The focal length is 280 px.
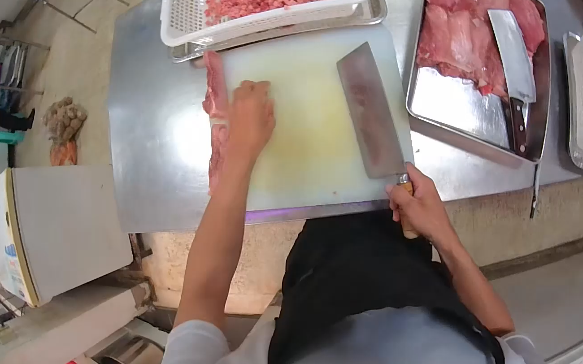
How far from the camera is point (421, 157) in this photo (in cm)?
49.0

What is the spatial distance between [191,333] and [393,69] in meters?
0.522

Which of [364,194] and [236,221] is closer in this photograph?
[236,221]

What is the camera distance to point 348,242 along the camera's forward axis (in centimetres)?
48.7

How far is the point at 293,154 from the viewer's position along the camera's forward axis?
516 millimetres

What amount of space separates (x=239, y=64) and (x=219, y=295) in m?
0.446

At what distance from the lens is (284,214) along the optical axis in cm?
55.8

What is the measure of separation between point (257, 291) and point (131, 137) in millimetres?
1170

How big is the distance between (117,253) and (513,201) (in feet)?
7.785

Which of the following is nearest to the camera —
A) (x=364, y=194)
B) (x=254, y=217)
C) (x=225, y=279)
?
(x=225, y=279)

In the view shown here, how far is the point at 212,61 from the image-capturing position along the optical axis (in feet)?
1.686

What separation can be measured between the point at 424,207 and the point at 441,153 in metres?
0.176

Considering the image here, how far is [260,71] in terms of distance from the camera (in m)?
0.526

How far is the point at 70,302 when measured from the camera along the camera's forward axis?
1.068 m

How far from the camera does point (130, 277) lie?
167.8 centimetres

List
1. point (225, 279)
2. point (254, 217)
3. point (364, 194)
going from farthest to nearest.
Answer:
point (254, 217), point (364, 194), point (225, 279)

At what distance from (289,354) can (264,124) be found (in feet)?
1.149

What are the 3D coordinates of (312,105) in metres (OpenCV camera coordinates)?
(0.038, -0.142, 0.498)

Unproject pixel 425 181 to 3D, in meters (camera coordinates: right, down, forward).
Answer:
(0.204, -0.001, 0.384)

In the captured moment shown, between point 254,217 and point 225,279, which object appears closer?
point 225,279

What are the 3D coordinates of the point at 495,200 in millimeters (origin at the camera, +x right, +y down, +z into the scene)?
(1088, 91, 1171)

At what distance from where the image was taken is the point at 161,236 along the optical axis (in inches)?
66.92
